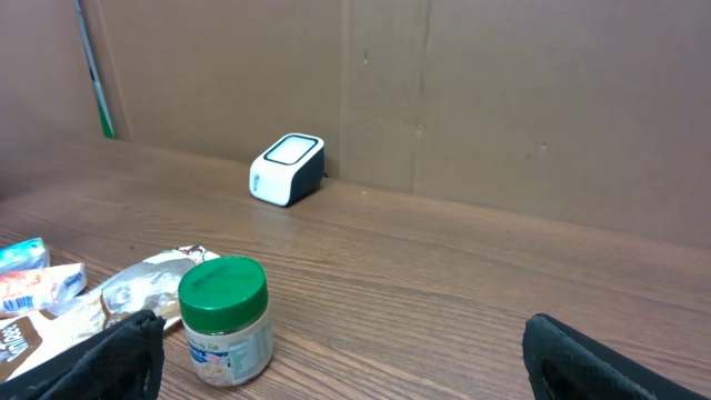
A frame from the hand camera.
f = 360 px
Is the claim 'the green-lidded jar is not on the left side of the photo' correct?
no
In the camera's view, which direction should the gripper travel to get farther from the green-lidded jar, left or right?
right
